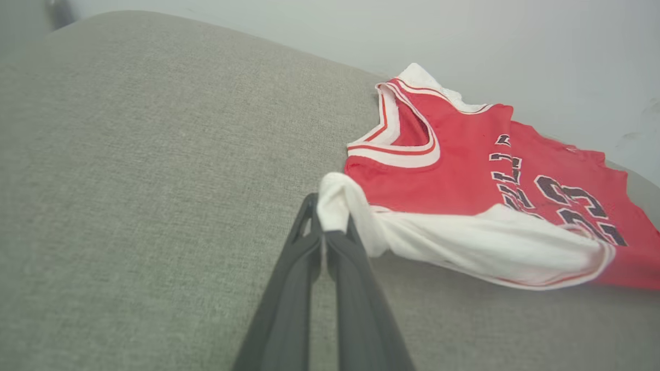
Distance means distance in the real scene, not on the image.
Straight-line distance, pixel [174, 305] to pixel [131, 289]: 0.9 in.
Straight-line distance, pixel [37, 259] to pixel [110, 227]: 1.4 in.
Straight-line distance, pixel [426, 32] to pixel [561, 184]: 15.8 in.
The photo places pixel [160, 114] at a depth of 8.6 in.
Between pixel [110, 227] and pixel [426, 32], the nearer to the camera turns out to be pixel [110, 227].
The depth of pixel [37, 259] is 5.2 in.
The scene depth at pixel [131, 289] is 5.4 in.
